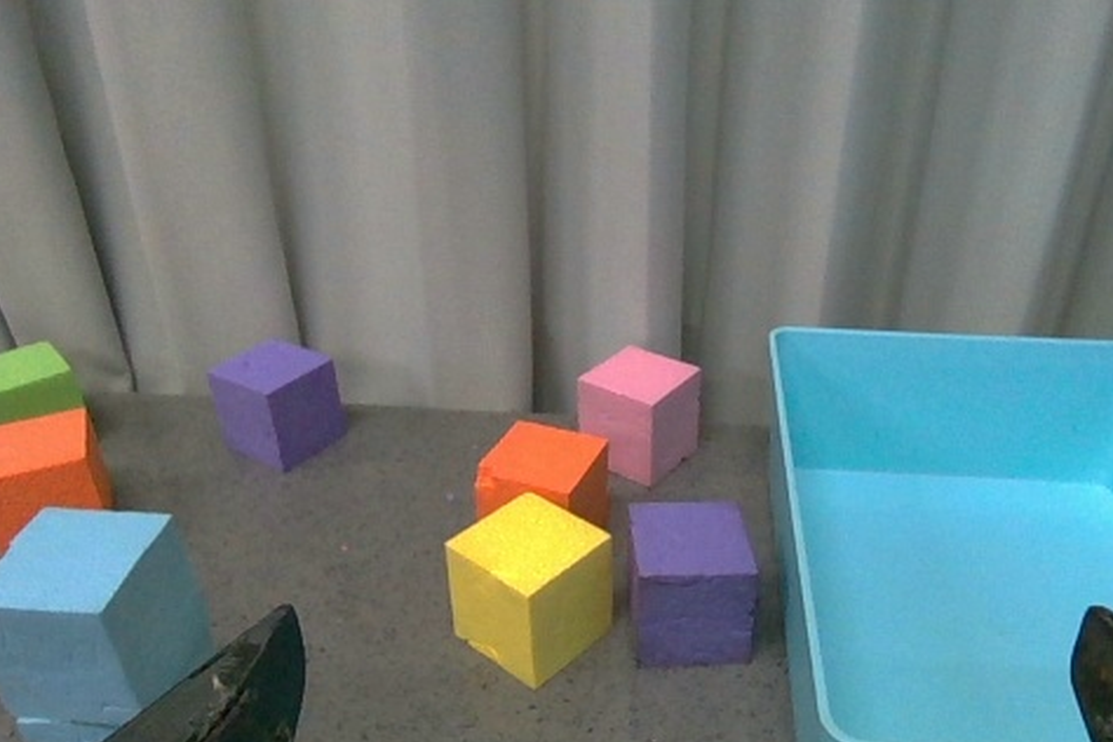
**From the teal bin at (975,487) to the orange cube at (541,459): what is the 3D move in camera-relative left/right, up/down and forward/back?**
11.1 in to the left, 0.9 in up and 3.4 in back

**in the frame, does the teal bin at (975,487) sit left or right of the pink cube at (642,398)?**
right

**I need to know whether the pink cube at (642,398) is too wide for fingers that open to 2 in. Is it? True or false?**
true

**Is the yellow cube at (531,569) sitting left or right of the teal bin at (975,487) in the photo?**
left

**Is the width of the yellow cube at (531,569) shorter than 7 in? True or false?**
true

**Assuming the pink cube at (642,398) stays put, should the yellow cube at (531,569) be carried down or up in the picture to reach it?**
up

